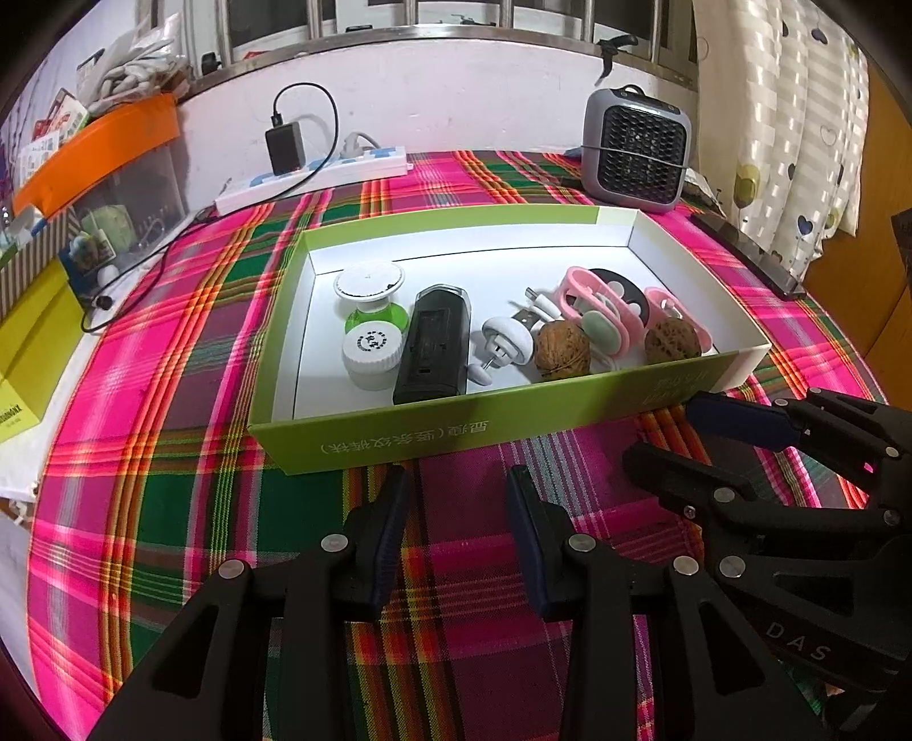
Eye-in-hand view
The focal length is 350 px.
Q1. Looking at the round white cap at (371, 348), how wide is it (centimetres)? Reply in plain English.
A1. The round white cap at (371, 348) has a width of 2.5 centimetres.

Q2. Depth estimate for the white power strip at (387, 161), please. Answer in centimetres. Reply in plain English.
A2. The distance from the camera to the white power strip at (387, 161) is 35.0 centimetres.

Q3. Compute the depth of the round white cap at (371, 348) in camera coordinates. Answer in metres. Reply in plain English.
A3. The z-distance from the camera to the round white cap at (371, 348) is 0.145 metres.

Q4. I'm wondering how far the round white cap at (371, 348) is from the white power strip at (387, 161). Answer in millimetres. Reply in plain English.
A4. The direct distance between the white power strip at (387, 161) and the round white cap at (371, 348) works out to 330 millimetres.

